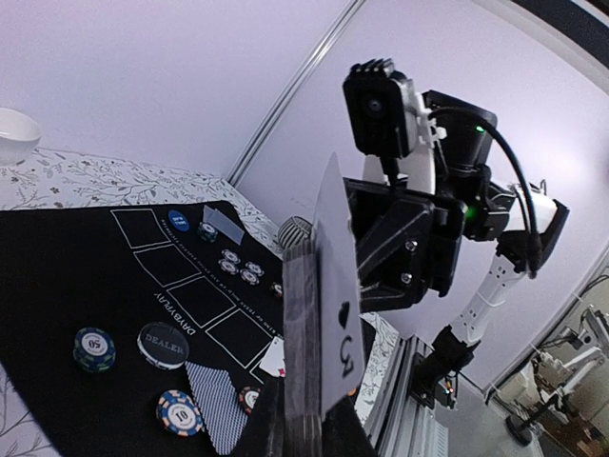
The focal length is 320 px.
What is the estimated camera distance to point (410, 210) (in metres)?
0.173

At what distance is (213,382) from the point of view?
32.0 cm

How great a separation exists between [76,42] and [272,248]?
1.974 feet

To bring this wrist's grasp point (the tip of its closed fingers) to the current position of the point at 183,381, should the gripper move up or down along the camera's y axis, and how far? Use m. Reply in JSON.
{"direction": "down", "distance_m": 0.114}

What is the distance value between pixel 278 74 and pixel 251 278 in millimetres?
615

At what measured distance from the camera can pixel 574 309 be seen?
0.643 meters

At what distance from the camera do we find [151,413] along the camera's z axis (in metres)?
0.244

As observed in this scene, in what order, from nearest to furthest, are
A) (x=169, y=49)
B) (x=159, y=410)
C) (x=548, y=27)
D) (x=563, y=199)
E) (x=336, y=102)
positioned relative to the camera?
(x=159, y=410), (x=169, y=49), (x=563, y=199), (x=336, y=102), (x=548, y=27)

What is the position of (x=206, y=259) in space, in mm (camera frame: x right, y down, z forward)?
(-163, 60, 539)

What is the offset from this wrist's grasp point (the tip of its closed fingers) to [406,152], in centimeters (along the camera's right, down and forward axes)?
(5.9, -9.2, 8.0)

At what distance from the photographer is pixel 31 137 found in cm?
37.8

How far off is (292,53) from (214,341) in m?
0.806

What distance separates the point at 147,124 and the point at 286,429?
724 millimetres

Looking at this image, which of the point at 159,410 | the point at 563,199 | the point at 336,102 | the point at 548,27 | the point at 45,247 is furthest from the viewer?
the point at 548,27

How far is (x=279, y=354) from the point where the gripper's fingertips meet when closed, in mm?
369

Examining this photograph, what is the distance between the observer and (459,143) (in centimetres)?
22.6

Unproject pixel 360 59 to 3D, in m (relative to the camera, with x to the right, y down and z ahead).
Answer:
(0.176, -0.497, 0.883)

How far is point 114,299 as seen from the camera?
0.329 m

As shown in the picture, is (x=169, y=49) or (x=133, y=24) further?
(x=169, y=49)

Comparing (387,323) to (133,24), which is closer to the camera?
(133,24)

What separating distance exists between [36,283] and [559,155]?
1.076 meters

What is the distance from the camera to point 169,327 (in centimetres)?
34.5

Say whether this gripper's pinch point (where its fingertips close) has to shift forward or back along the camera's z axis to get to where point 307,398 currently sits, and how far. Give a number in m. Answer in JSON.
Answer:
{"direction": "back", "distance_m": 0.017}

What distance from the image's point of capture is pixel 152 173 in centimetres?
68.6

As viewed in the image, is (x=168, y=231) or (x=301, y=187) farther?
(x=301, y=187)

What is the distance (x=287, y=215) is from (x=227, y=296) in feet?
1.710

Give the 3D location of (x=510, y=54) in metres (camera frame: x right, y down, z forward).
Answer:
(0.592, -0.480, 0.701)
